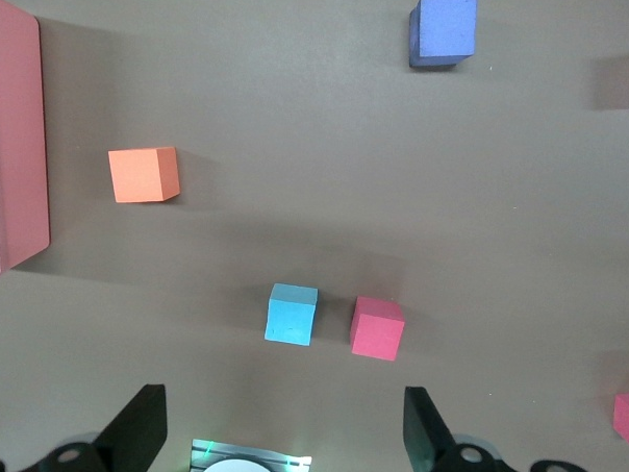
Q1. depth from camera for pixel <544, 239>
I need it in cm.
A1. Its depth is about 54.6 cm.

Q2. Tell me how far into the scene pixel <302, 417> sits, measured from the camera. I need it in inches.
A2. Its depth is about 25.0 in.

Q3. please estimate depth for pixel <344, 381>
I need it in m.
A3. Approximately 0.614 m.

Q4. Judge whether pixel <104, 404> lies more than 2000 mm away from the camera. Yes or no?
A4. No.

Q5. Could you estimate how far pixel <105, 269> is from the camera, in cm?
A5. Roughly 58.2 cm from the viewpoint.

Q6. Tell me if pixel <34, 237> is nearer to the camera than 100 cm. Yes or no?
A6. Yes.

